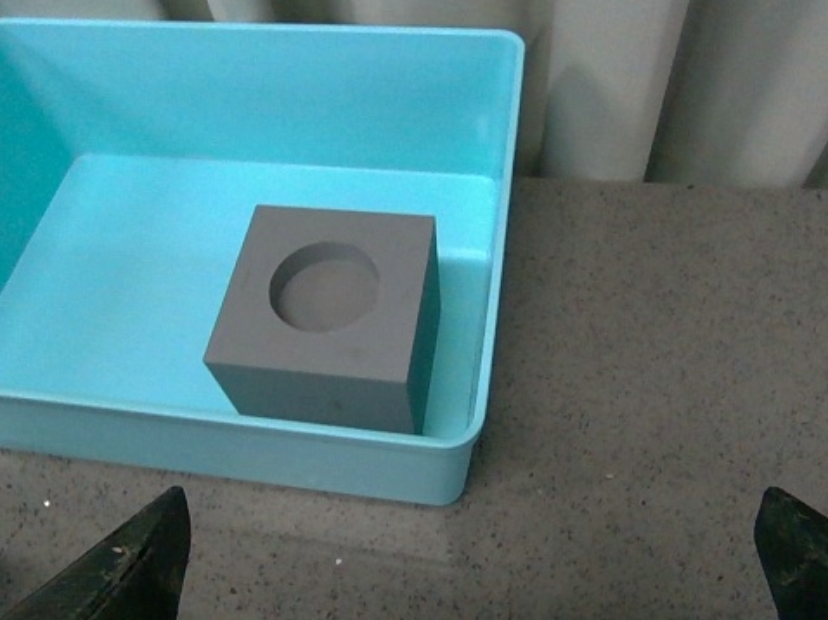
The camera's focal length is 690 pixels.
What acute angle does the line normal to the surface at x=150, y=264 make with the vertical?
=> 1°
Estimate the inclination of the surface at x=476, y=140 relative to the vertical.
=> 1°
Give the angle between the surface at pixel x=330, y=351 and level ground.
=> 1°
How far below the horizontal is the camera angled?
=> 56°
